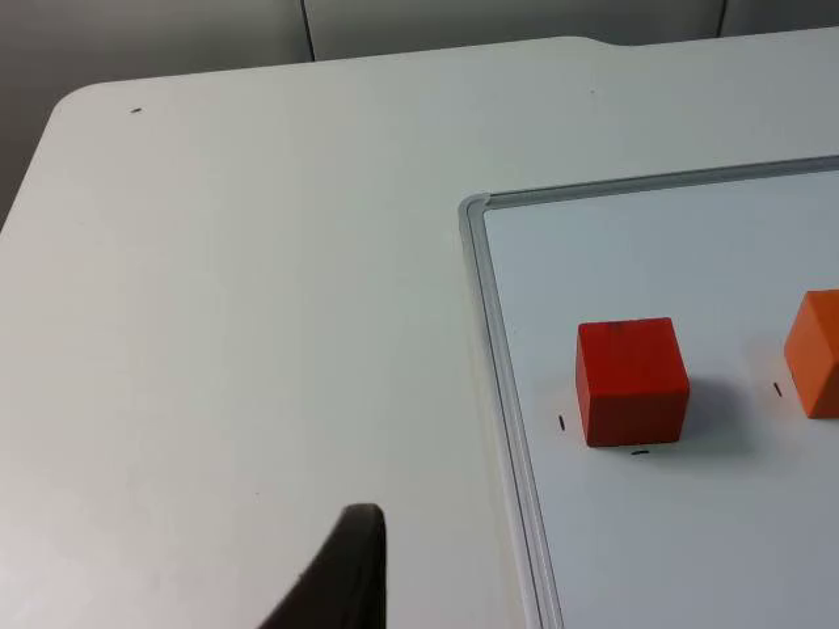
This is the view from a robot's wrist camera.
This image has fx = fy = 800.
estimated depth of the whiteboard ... 413 millimetres.
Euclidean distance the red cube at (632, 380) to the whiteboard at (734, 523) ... 89 millimetres.
